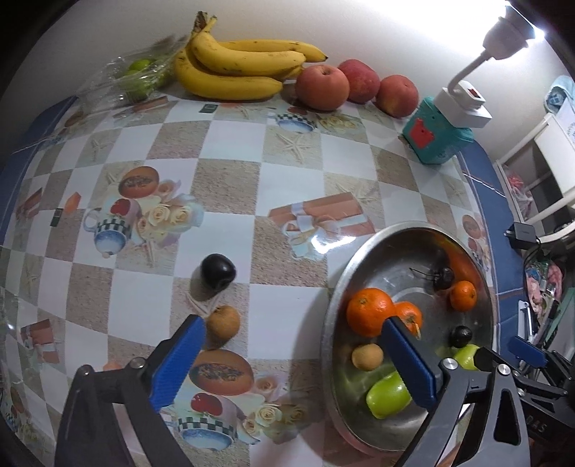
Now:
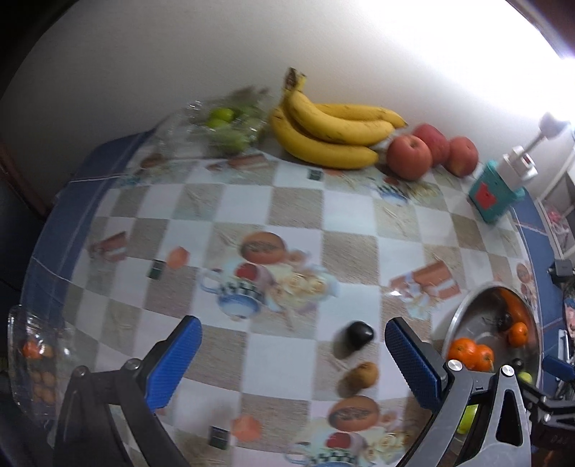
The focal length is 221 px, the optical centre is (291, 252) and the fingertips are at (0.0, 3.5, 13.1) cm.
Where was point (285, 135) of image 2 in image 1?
[185, 74]
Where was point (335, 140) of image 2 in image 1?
[233, 72]
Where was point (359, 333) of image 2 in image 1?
[213, 268]
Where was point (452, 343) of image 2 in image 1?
[352, 293]
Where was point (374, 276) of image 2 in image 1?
[249, 204]
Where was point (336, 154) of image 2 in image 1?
[232, 85]
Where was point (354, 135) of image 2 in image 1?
[252, 65]
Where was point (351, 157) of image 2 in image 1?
[249, 87]
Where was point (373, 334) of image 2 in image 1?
[232, 270]
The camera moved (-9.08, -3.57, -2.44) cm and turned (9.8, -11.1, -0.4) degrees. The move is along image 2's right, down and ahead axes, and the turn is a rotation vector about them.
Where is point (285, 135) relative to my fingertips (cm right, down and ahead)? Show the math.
Match in image 1: (185, 74)
Lens distortion: too large to triangulate
Estimated depth ≈ 28.8 cm
Right of the camera ≈ -0.9 cm
Down from the camera ≈ -17.0 cm
From the fingertips = (right, down, depth) - fingertips = (-0.9, -17.0, 28.8) - (0.0, 3.5, 13.1) = (-0.9, -20.5, 15.7) cm
Would closing now pinch that exact spot? no
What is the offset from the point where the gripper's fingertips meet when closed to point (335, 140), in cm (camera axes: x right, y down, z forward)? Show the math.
Match in image 1: (233, 72)
Lens distortion: too large to triangulate
Estimated depth ≈ 27.8 cm
Right of the camera ≈ 6.3 cm
Down from the camera ≈ -15.7 cm
From the fingertips = (right, down, depth) - fingertips = (6.3, -15.7, 27.8) - (0.0, 3.5, 13.1) = (6.3, -19.2, 14.7) cm
Would closing now pinch that exact spot? no
